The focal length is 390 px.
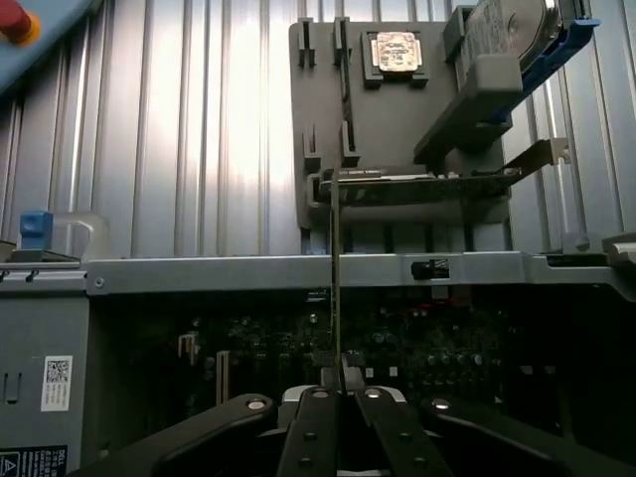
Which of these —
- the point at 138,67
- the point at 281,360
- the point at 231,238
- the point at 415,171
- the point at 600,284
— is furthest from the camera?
the point at 138,67

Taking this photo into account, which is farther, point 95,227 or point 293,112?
point 293,112

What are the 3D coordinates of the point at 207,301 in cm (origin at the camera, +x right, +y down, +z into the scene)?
(-6.9, 3.7, 24.6)

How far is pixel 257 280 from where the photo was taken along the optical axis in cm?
19.6

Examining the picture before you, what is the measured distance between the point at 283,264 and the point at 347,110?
22.9 centimetres

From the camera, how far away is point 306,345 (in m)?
0.338

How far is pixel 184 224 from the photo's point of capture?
36.6 centimetres

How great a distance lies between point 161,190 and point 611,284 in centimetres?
35.8

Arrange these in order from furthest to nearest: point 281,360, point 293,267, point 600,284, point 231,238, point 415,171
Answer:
point 231,238 > point 281,360 > point 415,171 > point 600,284 > point 293,267

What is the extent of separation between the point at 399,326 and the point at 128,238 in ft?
0.852

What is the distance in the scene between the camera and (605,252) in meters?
0.226

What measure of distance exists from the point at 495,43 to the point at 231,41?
25.4cm

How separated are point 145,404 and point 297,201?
0.210 metres

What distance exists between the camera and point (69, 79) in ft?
1.266

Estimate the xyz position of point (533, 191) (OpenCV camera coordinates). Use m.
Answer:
(0.218, -0.053, 0.392)

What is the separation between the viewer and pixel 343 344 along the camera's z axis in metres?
0.337

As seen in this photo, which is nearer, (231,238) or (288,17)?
(231,238)

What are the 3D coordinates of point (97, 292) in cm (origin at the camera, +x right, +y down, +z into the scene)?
(-10.8, 2.4, 19.1)

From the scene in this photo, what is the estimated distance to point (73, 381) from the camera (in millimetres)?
189

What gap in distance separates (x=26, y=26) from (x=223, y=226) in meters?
0.244

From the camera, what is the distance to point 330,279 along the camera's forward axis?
198mm

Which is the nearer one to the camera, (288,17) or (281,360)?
(281,360)

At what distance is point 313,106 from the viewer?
15.21 inches
